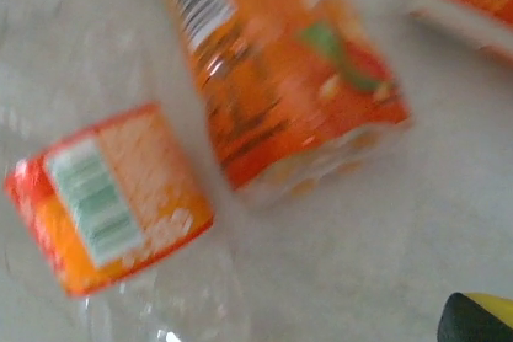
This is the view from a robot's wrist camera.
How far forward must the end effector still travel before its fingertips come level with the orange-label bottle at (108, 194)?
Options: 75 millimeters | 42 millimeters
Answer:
42 millimeters
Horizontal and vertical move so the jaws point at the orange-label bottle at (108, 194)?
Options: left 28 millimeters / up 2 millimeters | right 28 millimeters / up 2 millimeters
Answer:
left 28 millimeters / up 2 millimeters
